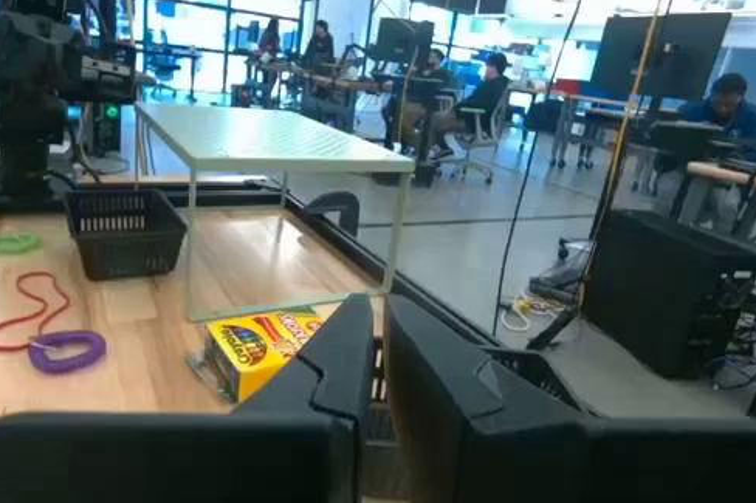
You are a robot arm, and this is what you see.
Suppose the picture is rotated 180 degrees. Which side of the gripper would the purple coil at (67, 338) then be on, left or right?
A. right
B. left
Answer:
A
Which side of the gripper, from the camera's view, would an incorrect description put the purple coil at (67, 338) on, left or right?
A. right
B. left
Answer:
A
